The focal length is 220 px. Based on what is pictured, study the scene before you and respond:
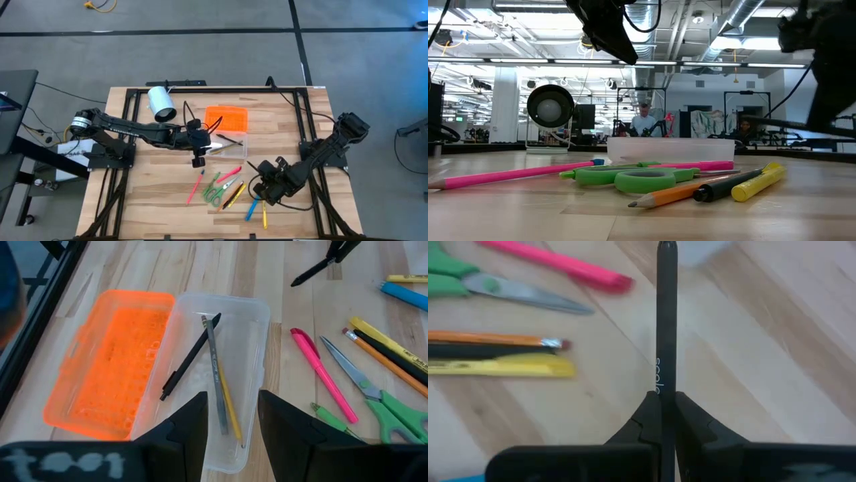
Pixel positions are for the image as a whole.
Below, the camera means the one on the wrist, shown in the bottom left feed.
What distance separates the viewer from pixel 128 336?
0.340 metres

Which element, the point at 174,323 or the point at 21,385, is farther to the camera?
the point at 21,385

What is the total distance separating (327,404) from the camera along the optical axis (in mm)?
261

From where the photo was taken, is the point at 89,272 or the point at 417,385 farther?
the point at 89,272

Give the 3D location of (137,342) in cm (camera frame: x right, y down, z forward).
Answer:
(-12.0, -3.3, 33.3)

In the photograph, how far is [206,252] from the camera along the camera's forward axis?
39.1 centimetres

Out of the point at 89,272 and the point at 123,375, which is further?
the point at 89,272

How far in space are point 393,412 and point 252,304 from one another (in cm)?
20.8

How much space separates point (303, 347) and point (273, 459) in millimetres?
227

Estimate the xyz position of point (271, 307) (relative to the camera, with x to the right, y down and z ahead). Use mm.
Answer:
(84, -86, 325)

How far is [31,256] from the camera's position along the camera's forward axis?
6.263 ft

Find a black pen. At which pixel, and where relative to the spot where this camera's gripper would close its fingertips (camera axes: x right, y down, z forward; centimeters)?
(190, 356), offset (-4.3, -2.9, 18.4)

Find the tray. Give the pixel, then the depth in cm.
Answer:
(251, 315), 31.1 cm

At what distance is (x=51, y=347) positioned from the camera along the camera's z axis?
0.361m

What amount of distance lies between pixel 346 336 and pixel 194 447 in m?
0.293

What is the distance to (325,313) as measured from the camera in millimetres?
307

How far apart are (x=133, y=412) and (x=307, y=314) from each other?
0.916 feet

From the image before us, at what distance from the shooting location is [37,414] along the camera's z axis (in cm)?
31.6

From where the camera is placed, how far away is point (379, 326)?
0.287m
